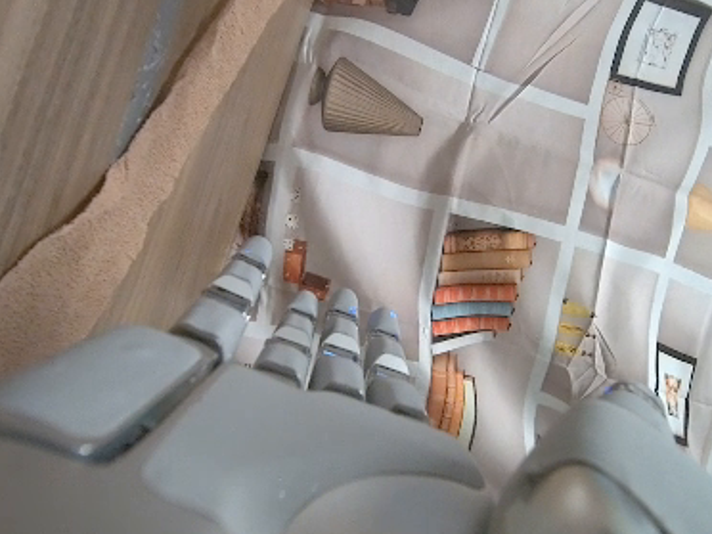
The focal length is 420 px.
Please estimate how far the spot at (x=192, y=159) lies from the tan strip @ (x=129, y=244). 8.3 centimeters
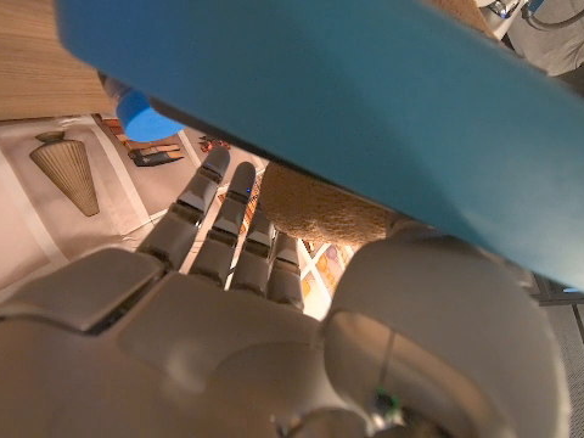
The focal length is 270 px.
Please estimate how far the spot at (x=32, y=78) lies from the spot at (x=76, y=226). 20.5 centimeters
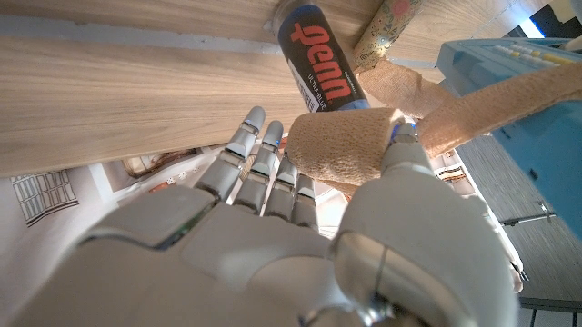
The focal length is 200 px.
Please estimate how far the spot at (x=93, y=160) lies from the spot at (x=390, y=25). 53.3 centimeters
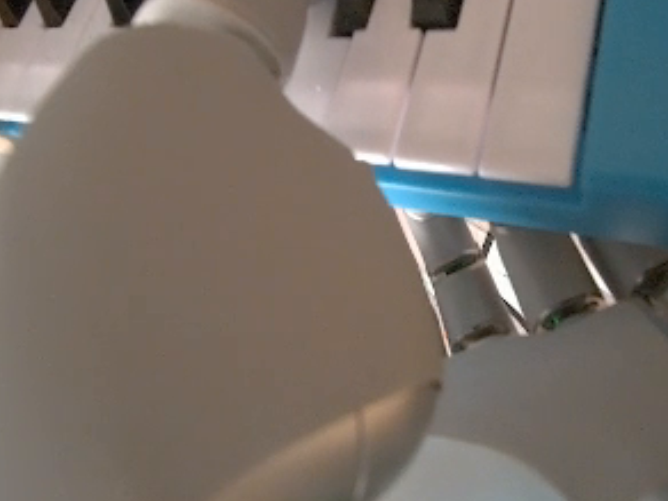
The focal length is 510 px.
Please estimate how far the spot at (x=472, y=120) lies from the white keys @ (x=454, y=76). 0.8 centimeters
